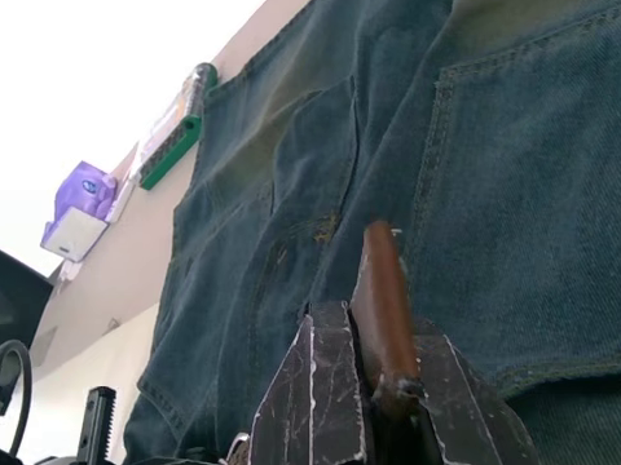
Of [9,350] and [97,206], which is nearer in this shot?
[9,350]

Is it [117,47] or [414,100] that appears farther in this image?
[117,47]

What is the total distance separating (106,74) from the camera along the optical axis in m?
0.96

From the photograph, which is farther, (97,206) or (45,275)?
(45,275)

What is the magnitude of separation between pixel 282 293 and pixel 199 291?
0.360 feet

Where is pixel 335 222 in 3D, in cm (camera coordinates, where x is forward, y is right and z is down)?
(27.8, 1.4, -0.5)

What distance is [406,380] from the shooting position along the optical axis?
62 millimetres

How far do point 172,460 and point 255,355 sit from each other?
67 millimetres

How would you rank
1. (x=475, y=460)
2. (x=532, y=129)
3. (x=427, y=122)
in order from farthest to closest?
(x=427, y=122) > (x=532, y=129) > (x=475, y=460)

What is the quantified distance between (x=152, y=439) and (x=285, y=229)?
0.16 meters

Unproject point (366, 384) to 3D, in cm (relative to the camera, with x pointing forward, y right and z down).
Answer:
(6.9, 0.8, 2.1)

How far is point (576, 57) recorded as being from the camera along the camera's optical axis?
0.20 metres

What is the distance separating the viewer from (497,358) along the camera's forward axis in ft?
0.55

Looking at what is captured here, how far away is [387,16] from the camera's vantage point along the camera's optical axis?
1.014ft

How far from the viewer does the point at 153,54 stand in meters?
0.91

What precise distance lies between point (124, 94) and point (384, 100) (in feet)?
2.71

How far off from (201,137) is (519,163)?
41.4 centimetres

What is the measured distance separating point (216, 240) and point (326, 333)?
324 millimetres

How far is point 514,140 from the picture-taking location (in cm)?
20.8

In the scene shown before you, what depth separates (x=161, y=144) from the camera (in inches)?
24.51

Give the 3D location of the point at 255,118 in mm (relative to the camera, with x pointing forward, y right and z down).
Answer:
(452, -48, -99)

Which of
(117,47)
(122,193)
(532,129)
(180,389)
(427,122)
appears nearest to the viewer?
(532,129)

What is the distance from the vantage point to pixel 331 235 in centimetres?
27.4
